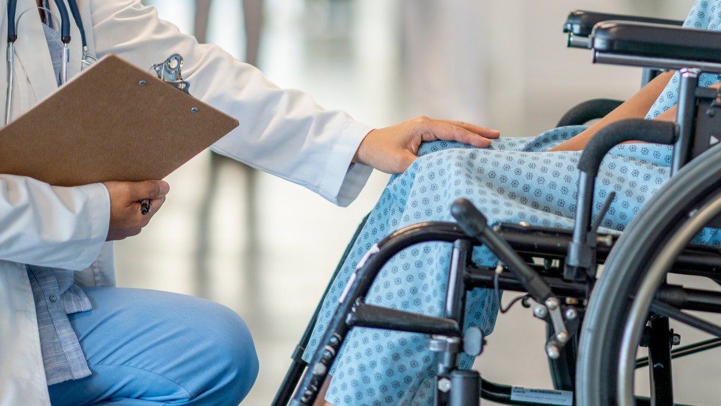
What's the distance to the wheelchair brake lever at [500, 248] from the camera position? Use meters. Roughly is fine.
1.17
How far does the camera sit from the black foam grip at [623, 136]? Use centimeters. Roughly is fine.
117
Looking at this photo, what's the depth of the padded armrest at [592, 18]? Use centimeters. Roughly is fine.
164
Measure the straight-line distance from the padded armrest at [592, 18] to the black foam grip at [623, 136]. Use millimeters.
513
